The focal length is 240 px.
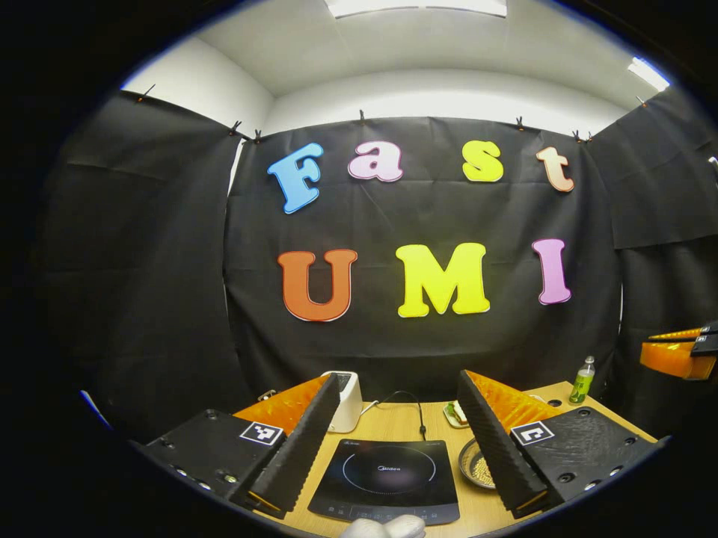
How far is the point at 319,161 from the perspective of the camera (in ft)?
3.078

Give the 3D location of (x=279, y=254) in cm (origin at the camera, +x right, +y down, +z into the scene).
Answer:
(-31.5, -6.4, 90.2)

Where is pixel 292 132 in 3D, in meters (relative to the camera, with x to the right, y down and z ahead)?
(-0.366, -0.755, 0.973)

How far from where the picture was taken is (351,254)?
34.27 inches

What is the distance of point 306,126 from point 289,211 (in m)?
0.549

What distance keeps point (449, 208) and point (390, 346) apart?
629mm

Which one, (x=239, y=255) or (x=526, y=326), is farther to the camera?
(x=239, y=255)

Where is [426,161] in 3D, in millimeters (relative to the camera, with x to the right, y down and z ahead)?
(260, -509, 869)

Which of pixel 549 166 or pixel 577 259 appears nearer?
pixel 577 259

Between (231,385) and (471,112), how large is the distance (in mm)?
1812

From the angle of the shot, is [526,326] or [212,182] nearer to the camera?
[526,326]

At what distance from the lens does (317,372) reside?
32.90 inches

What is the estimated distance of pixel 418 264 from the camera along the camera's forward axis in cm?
83.7

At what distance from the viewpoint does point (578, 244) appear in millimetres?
686

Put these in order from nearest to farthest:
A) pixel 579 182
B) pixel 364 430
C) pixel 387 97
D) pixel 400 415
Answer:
1. pixel 364 430
2. pixel 400 415
3. pixel 579 182
4. pixel 387 97

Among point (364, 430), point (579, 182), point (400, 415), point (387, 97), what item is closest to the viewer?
point (364, 430)

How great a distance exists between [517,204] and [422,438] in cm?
101.8

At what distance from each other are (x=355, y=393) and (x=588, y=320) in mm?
996

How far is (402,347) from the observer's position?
0.809 m

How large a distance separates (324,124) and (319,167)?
1.010 ft

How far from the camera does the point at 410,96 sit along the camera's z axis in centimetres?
95.2

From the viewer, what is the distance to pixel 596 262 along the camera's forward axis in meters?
0.645

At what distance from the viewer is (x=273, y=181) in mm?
945
